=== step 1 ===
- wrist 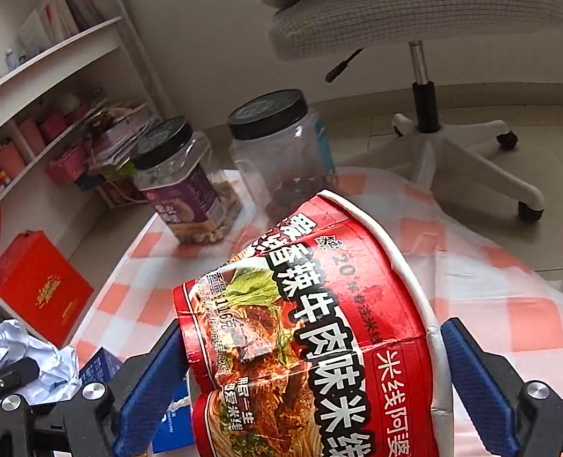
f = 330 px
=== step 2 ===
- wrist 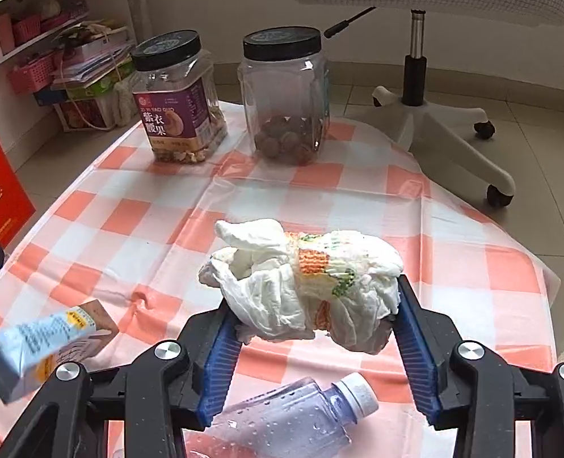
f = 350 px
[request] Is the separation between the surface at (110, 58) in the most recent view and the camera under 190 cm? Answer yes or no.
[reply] Yes
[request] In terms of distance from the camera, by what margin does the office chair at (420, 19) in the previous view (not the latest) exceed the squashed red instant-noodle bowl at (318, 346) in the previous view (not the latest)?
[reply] The camera's distance to the office chair at (420, 19) in the previous view (not the latest) is greater than its distance to the squashed red instant-noodle bowl at (318, 346) in the previous view (not the latest) by 21 cm.
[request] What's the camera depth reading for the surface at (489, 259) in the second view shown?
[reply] The camera is separated from the surface at (489, 259) in the second view shown by 30 cm.
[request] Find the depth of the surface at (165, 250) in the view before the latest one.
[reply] The surface at (165, 250) in the view before the latest one appears at a camera distance of 50 cm.
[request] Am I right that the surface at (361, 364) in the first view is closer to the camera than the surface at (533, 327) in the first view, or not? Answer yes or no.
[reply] Yes
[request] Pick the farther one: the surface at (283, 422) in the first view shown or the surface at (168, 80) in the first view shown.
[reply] Checking the surface at (283, 422) in the first view shown against the surface at (168, 80) in the first view shown, the farther from the camera turns out to be the surface at (168, 80) in the first view shown.
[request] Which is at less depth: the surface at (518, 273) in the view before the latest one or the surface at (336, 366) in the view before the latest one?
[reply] Between the surface at (518, 273) in the view before the latest one and the surface at (336, 366) in the view before the latest one, the one closer to the camera is the surface at (336, 366) in the view before the latest one.
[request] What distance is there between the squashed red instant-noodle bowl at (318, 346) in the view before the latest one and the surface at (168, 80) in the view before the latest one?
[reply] The squashed red instant-noodle bowl at (318, 346) in the view before the latest one and the surface at (168, 80) in the view before the latest one sit about 143 cm from each other.
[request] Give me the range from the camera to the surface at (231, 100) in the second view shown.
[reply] The image puts the surface at (231, 100) in the second view shown at a depth of 122 cm.
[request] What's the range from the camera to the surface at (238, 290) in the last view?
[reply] The scene depth at the surface at (238, 290) in the last view is 10 cm.
